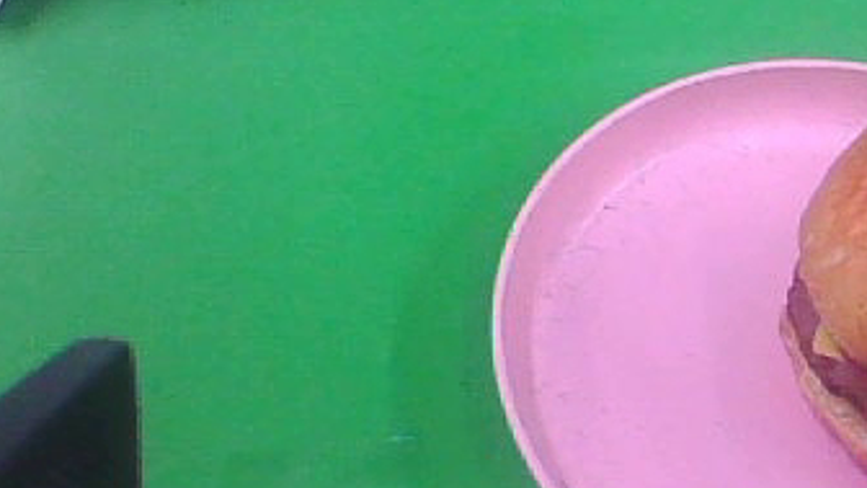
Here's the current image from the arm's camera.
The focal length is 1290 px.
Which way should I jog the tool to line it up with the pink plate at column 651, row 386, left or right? right
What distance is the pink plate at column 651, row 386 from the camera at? around 0.385 m
